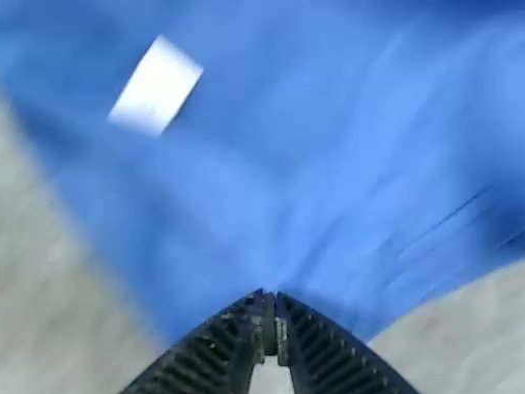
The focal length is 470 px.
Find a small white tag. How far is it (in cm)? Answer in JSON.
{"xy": [162, 82], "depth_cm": 14.8}
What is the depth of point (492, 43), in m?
0.15
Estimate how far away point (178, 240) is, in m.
0.16
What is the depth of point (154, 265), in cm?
16.1
